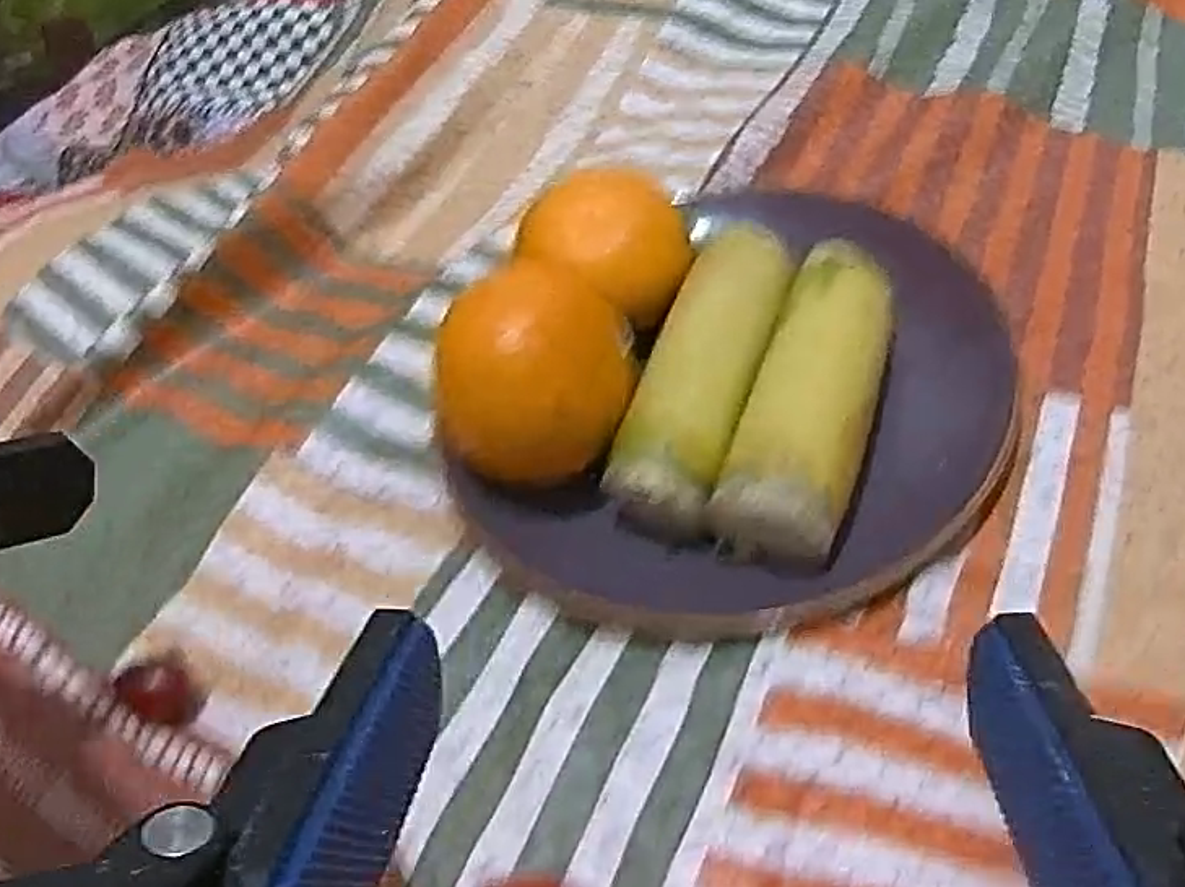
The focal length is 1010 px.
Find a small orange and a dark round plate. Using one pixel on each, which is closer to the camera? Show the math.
Small orange: pixel (605, 223), depth: about 34.0 cm
Dark round plate: pixel (938, 458), depth: about 30.2 cm
Comparison: 30.2 < 34.0
Closer to the camera: dark round plate
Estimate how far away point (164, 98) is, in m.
0.865
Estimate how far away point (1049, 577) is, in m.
0.272
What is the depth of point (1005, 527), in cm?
28.8
